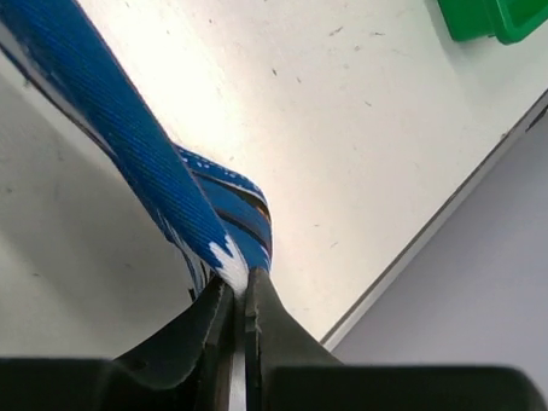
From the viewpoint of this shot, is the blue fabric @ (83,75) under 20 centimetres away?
yes

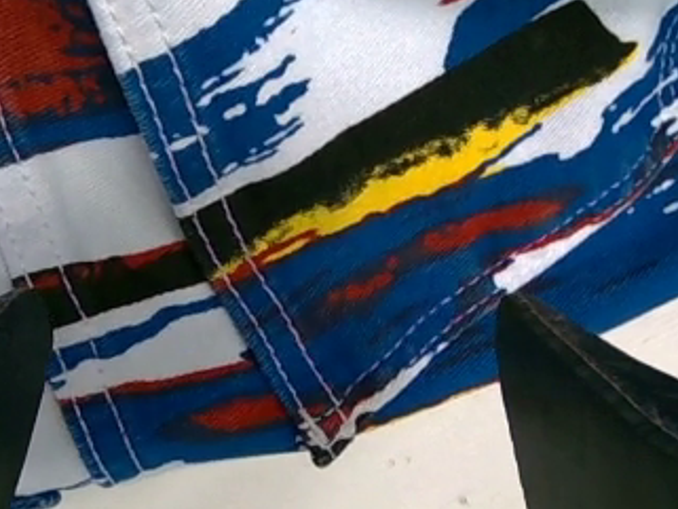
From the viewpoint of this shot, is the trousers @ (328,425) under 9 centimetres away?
no

